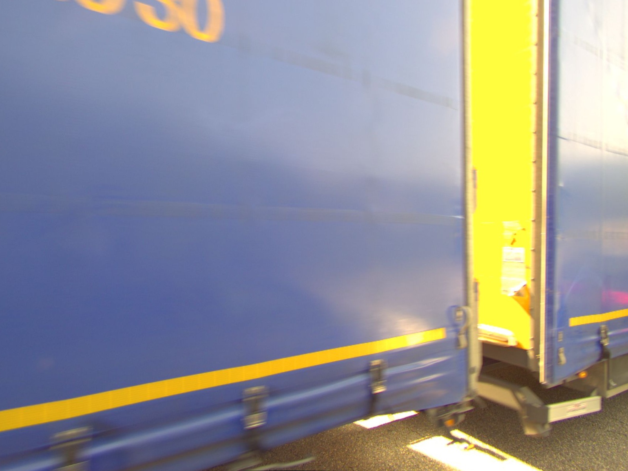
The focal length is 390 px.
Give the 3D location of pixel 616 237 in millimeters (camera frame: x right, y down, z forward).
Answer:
(2283, 14, 2885)

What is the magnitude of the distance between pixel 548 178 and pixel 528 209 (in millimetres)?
257

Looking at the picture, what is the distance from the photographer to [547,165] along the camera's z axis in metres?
2.90

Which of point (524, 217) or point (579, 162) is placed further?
point (524, 217)

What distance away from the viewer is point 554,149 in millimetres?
2886

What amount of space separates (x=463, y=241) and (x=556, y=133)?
57.8 inches

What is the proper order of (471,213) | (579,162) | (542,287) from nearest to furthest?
(471,213)
(579,162)
(542,287)

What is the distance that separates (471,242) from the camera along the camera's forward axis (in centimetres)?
216

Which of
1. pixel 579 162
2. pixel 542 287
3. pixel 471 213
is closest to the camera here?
pixel 471 213

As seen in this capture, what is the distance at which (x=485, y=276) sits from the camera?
2194 mm

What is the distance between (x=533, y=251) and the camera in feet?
9.81

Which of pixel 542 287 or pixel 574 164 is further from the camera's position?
pixel 542 287

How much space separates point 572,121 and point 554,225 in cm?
70

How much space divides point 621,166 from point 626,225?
443mm

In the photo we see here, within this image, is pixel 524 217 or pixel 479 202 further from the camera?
pixel 524 217

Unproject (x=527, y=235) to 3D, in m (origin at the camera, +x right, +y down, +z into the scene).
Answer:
(1.73, 0.00, 3.04)

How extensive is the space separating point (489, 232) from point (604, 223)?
1231mm

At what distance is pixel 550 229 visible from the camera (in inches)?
114

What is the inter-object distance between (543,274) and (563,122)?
110cm

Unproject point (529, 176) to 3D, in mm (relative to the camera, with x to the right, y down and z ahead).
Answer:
(1735, -431, 3021)

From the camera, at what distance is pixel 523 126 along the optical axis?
3.09 m

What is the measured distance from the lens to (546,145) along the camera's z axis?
293cm

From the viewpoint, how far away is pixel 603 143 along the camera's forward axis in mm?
2801
